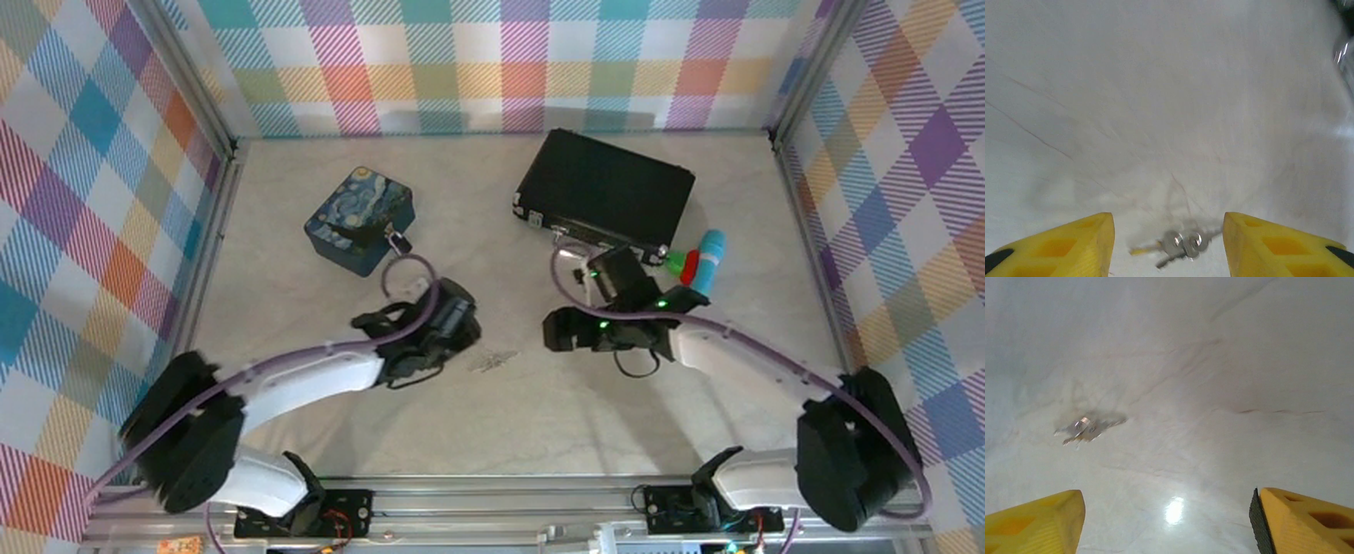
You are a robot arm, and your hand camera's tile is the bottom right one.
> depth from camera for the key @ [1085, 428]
215 mm
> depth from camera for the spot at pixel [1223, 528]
168 mm
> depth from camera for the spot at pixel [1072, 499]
83 mm
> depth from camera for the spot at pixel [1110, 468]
206 mm
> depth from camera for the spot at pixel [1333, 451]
139 mm
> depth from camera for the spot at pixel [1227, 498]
166 mm
